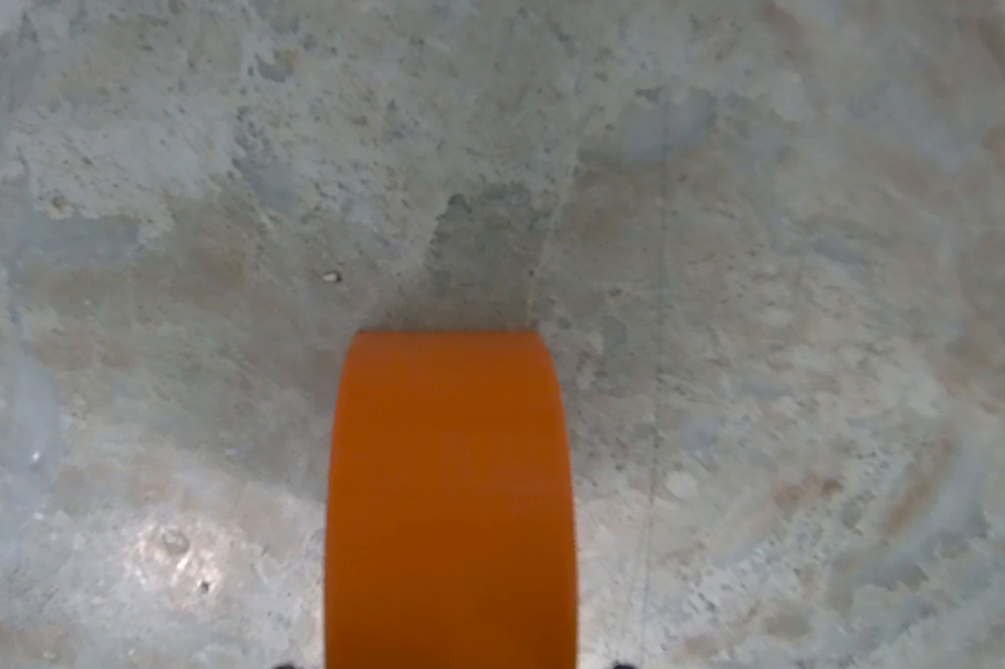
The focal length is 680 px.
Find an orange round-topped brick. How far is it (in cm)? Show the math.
Pixel: (447, 535)
Endpoints: (326, 554), (575, 554)
Size in pixels = 575 - 326 = 249 px
Physical size ≈ 3.2 cm
Depth = focal length * physical size / size in pixels = 680 * 3.2 / 249 = 8.7 cm
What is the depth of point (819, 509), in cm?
12.2
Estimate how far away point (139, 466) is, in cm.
11.9
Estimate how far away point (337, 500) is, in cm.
8.9
